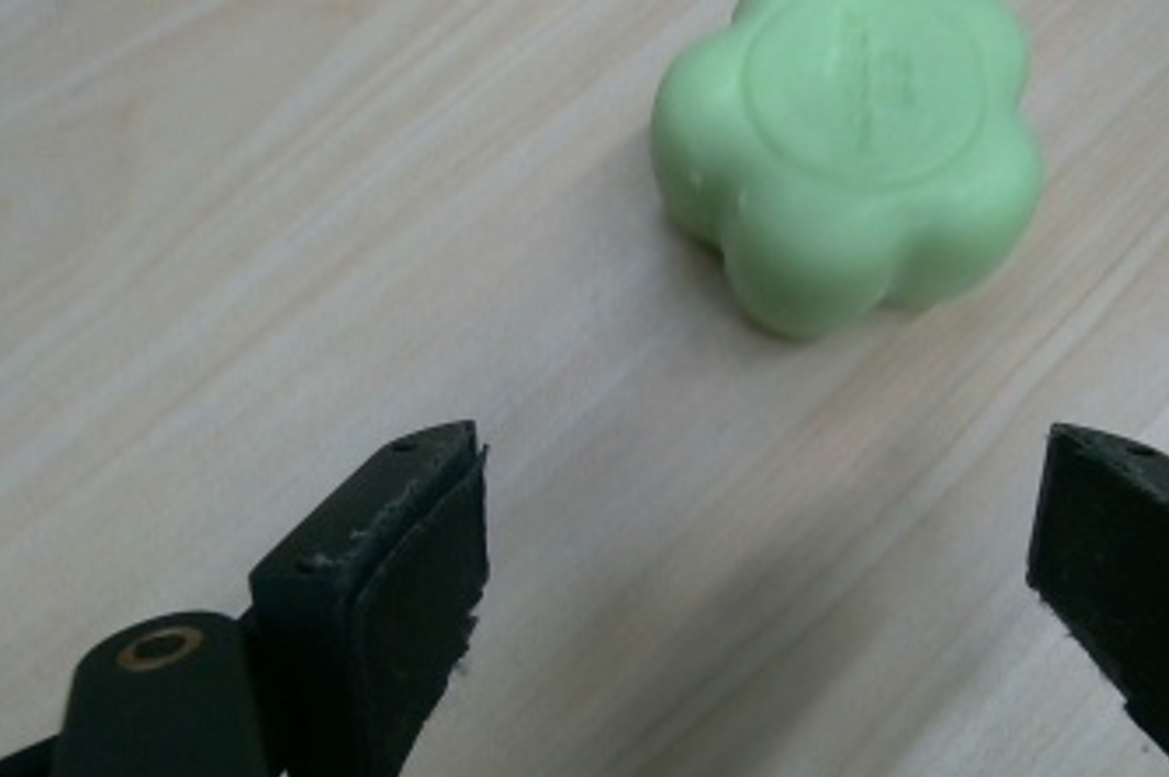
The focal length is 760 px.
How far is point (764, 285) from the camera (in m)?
0.123
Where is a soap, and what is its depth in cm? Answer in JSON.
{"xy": [848, 159], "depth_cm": 11.5}
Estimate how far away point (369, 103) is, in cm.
15.9
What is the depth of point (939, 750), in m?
0.127
